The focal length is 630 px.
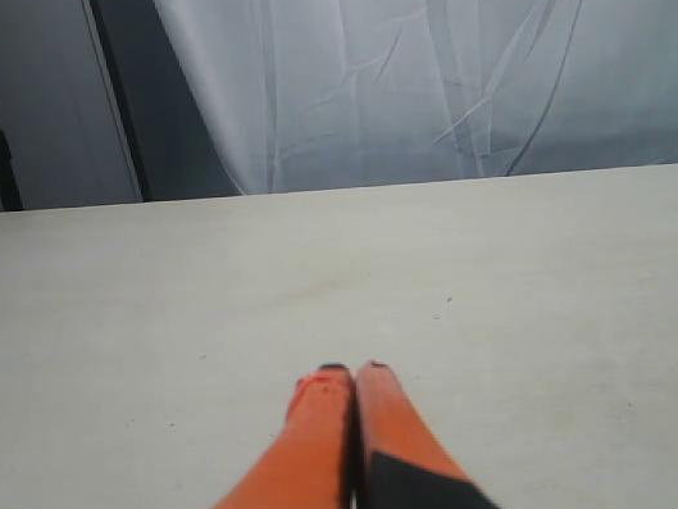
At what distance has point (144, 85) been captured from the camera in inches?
40.88

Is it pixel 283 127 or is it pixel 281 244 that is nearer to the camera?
pixel 281 244

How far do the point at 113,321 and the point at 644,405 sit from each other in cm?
38.6

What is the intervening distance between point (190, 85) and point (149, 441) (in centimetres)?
48.0

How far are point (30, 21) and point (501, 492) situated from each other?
989mm

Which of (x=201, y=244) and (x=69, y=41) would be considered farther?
(x=69, y=41)

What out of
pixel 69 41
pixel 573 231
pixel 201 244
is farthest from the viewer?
pixel 69 41

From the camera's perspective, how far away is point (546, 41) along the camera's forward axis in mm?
713

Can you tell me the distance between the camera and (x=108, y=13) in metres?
0.986

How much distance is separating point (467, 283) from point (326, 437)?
433mm

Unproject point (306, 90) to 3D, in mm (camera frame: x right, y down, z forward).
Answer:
(-38, -196, 751)

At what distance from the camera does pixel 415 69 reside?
29.03 inches

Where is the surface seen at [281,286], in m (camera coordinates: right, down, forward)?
(-0.048, 0.027, 0.531)

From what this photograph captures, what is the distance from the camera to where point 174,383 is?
0.434 metres

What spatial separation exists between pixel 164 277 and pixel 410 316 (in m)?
0.227

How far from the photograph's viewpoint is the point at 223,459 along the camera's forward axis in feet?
1.212

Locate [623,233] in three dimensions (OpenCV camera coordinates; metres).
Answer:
(0.251, -0.018, 0.556)

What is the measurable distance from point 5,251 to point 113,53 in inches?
19.48

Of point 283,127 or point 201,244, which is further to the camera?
point 283,127

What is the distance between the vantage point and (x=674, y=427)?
36.0cm

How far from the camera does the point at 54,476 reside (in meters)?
0.371

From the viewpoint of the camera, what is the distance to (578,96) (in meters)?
0.743

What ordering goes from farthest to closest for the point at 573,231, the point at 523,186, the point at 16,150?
the point at 16,150 > the point at 523,186 > the point at 573,231
